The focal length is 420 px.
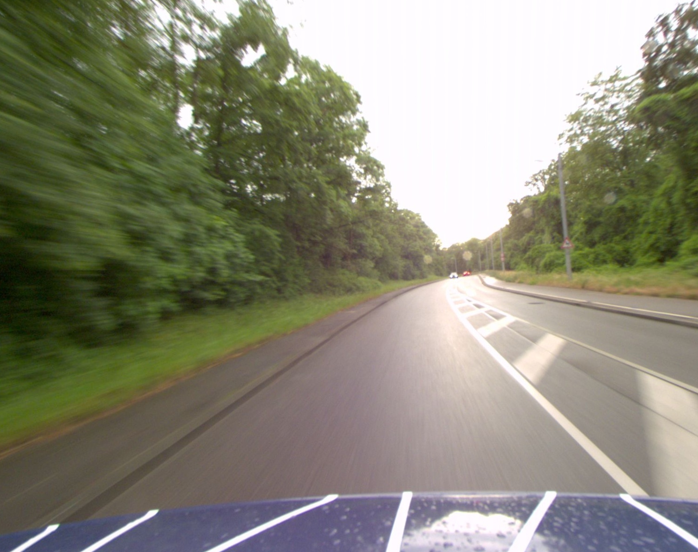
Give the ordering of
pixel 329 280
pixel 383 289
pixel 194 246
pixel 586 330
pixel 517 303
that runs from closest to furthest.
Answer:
pixel 586 330
pixel 194 246
pixel 517 303
pixel 329 280
pixel 383 289

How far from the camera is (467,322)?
13.8 metres

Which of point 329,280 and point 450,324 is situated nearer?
point 450,324

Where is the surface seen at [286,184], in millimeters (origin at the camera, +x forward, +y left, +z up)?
(19761, 2612, 4112)

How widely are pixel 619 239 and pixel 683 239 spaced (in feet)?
22.7

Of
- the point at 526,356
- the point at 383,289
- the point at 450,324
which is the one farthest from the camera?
the point at 383,289

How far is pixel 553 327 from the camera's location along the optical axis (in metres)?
11.4

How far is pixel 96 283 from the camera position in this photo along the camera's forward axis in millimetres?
10279

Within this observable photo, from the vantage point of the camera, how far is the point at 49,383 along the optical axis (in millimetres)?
7382

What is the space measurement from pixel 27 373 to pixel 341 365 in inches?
194

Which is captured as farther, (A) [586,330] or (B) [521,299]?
(B) [521,299]

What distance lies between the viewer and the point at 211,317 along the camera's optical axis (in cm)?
1498

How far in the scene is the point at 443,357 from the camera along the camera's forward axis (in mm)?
8360

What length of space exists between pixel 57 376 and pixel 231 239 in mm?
8761

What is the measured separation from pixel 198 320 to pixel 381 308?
967 cm

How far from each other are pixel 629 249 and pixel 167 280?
32774 millimetres

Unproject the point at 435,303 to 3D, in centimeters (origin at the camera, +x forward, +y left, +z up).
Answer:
(2285, -492, -151)

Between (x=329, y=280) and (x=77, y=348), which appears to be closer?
(x=77, y=348)

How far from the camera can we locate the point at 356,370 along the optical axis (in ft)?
25.2

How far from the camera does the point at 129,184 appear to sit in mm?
10743

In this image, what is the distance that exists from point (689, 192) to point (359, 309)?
2119 centimetres

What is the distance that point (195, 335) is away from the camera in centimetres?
1258

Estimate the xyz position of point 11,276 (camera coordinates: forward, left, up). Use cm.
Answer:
(823, 568, -1)
